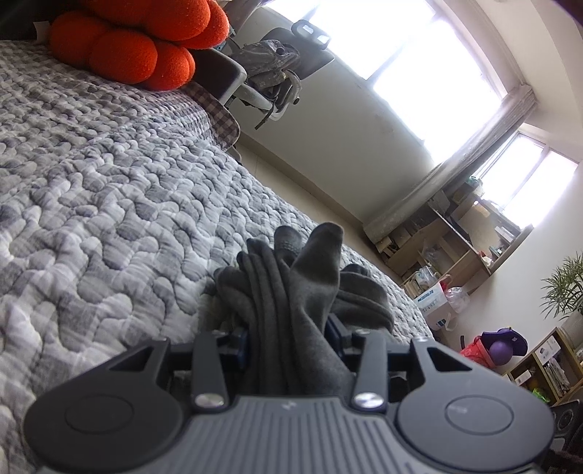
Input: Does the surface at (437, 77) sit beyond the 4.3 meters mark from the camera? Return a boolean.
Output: false
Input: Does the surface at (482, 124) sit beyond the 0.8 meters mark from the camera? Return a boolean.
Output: true
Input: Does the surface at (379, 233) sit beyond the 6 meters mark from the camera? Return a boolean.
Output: false
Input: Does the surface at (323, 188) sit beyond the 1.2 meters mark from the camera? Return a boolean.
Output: true
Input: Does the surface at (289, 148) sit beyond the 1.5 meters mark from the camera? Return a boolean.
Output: true
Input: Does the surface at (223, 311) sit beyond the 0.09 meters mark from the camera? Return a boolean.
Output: true
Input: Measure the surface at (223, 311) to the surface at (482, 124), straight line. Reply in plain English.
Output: Around 2.92 meters.
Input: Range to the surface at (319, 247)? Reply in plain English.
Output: Depth: 0.14 meters.
